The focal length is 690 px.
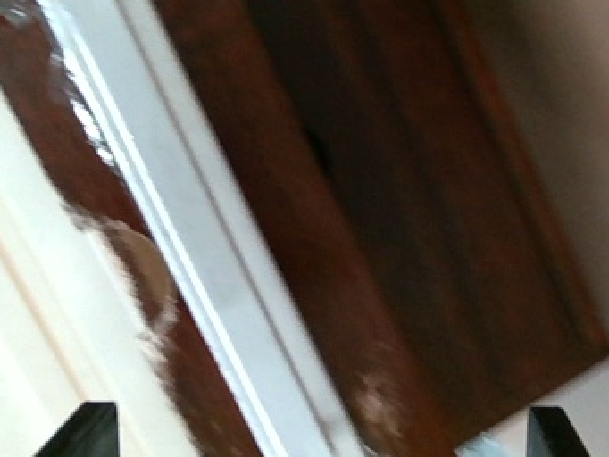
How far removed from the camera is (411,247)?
0.359m

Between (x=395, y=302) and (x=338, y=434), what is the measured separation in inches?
5.31

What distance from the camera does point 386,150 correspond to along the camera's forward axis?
349 mm

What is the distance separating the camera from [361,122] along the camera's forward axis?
0.345m

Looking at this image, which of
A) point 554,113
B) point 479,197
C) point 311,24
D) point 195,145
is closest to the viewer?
point 195,145

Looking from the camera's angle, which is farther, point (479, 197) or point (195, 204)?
point (479, 197)

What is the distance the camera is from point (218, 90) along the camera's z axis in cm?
23.0

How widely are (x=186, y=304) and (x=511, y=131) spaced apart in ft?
0.670

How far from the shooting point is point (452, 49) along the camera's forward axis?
13.57 inches

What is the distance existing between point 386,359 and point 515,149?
0.158 m

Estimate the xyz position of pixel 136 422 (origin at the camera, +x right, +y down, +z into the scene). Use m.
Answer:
(-0.080, 0.093, 0.356)

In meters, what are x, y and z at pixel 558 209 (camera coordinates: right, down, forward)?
(0.136, -0.010, 0.361)

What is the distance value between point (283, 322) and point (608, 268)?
20.3cm

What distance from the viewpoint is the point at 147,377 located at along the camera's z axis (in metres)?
0.353

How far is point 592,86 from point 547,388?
0.187 m

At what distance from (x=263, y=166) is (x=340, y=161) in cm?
11.5

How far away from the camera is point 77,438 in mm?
136

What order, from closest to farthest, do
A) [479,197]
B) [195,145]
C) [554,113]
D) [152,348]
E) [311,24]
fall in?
[195,145]
[152,348]
[554,113]
[311,24]
[479,197]

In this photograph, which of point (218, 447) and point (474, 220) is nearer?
point (218, 447)

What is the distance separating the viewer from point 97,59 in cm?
20.0

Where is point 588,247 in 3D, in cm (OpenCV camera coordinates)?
(14.8, 1.0, 35.1)

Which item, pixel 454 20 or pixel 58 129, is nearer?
pixel 58 129

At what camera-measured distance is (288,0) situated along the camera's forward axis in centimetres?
33.0
